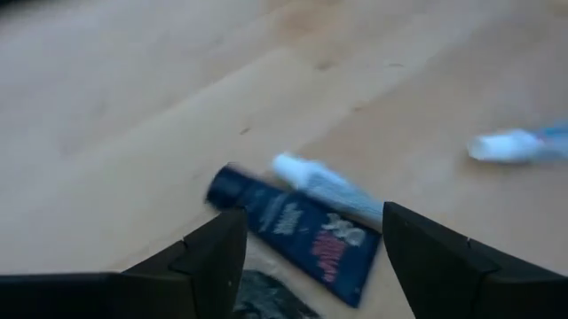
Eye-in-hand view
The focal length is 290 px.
[request] If I'm looking through this camera, how far away is point 356,106?
[reply] Approximately 8.4 inches.
[request] Who's closer to the camera, point 187,65 or point 261,190?
[reply] Point 261,190.
[request] Would point 83,155 be farther from the viewpoint than point 69,50?
[reply] Nope.
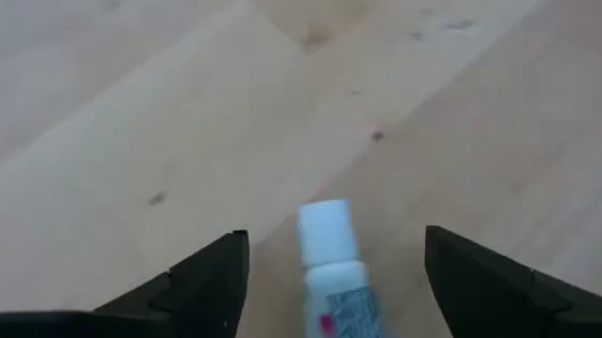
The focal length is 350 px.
[request] If I'm looking through this camera, how far away is point 80,42?
[reply] Approximately 6.1 inches.
[request] Who's closer to the camera, point 547,211 or point 103,113?
[reply] Point 547,211.
